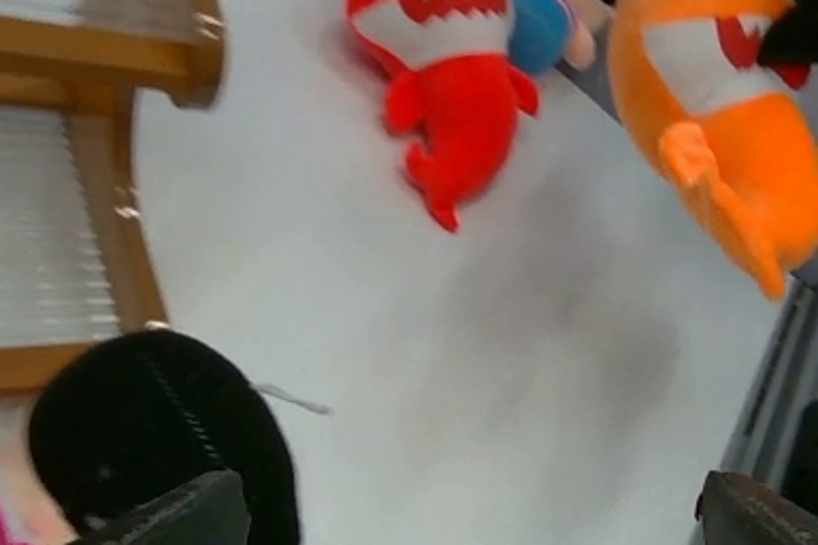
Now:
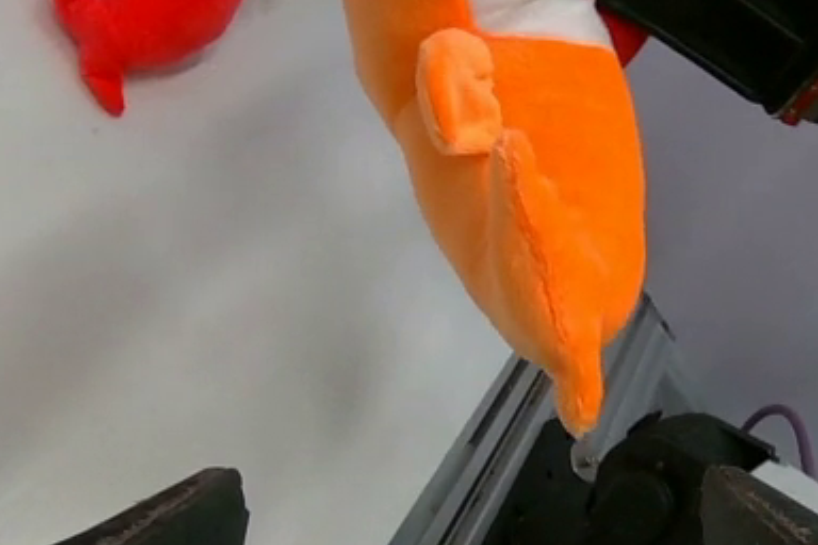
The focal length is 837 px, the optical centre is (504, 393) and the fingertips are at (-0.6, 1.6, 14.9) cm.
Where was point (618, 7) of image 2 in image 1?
[785, 58]
